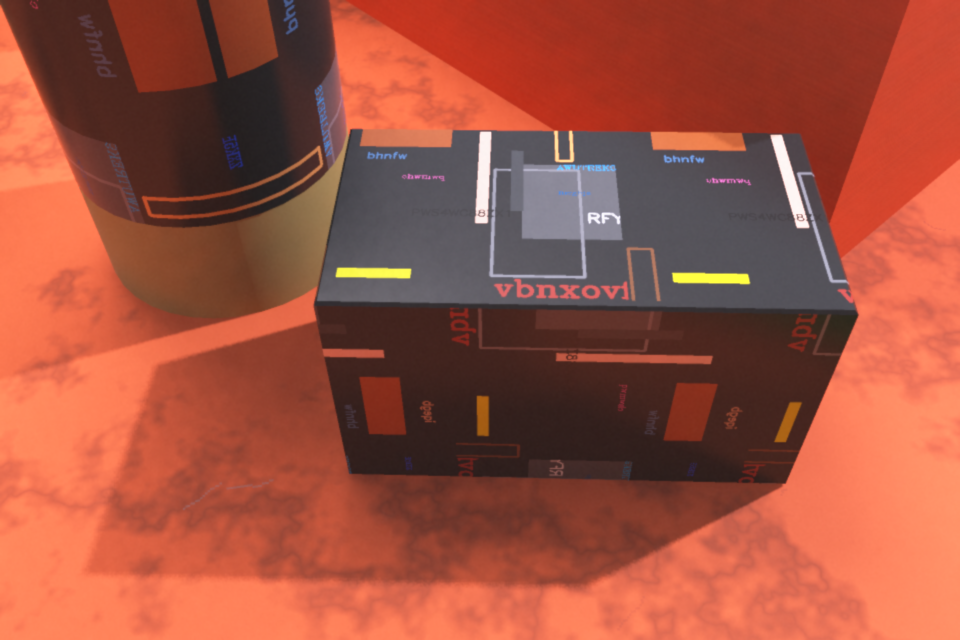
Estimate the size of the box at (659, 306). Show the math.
Real span ~ 12.1 cm
Edge pixels: (314, 303), (856, 309)
Span in pixels = sqrt((856 - 314)**2 + (309 - 303)**2) = 542 px
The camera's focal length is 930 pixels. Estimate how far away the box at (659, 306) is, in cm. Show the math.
Depth = focal length * real span / span in pixels = 930 * 12.1 / 542 = 20.8 cm
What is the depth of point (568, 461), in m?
0.254
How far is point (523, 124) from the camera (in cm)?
37.3
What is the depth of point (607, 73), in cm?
33.0
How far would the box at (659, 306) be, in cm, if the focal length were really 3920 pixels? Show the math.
Depth = focal length * real span / span in pixels = 3920 * 12.1 / 542 = 87.5 cm
